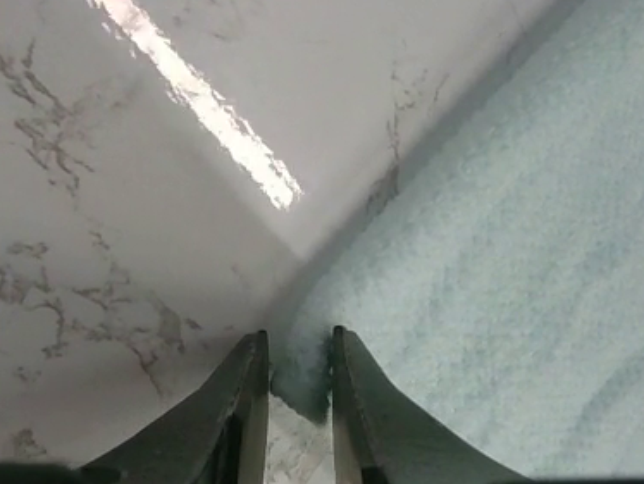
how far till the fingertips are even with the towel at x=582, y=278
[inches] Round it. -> 2 inches in the pointing direction.
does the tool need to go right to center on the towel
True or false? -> true
